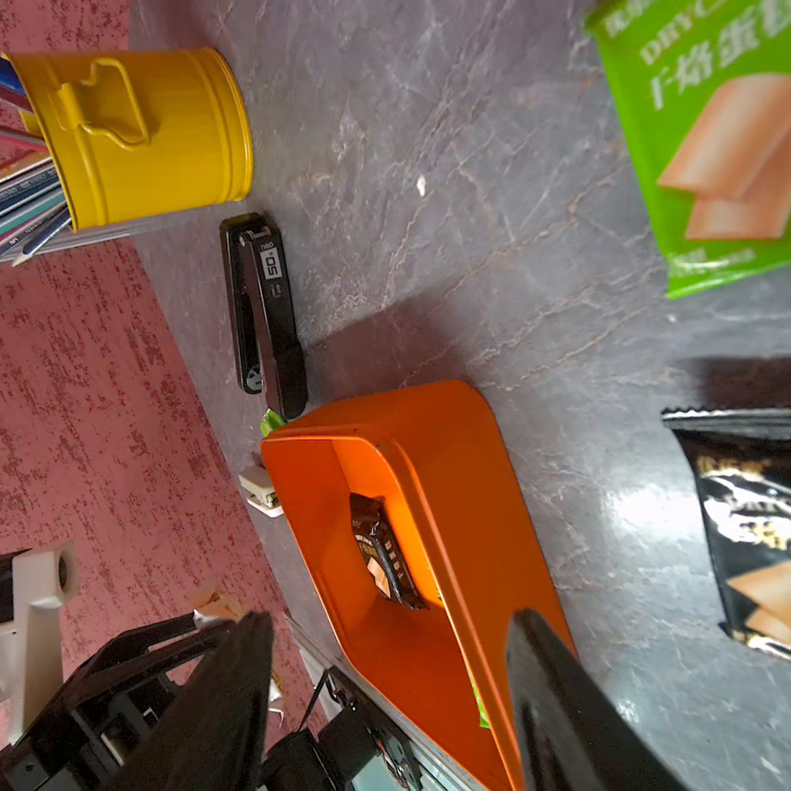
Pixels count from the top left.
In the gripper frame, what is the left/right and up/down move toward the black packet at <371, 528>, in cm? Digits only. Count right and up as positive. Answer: [-1.1, -15.0]
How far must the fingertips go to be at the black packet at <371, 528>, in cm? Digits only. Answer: 24.3
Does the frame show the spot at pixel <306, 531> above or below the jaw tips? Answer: above
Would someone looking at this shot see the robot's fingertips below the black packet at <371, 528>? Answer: yes
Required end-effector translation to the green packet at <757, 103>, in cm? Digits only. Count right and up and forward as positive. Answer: [7.7, 9.6, 4.6]
